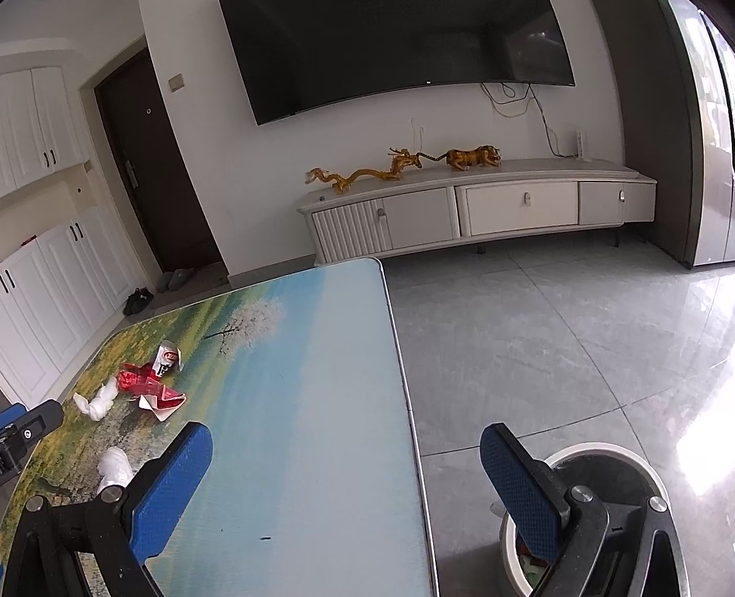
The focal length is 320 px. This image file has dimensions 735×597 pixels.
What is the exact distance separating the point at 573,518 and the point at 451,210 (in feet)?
4.321

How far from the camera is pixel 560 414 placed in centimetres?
66.5

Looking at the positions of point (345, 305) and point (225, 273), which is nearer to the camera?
point (345, 305)

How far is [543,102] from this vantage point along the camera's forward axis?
1235 millimetres

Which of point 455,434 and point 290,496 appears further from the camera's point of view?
point 455,434

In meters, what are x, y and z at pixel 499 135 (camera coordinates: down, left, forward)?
(-0.825, -0.660, 1.356)

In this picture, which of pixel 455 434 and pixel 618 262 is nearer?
pixel 455 434

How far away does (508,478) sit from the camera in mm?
80

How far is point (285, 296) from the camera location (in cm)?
45.3

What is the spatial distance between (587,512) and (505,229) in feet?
4.657

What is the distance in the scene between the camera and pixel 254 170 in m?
1.435

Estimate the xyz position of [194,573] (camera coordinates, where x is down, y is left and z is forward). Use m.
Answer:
(0.185, 0.117, 0.134)

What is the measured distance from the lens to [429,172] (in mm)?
1332

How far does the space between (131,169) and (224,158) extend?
4.434 feet

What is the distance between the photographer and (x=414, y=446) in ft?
0.680

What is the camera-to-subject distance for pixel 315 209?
4.111 ft

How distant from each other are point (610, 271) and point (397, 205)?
1.003 meters
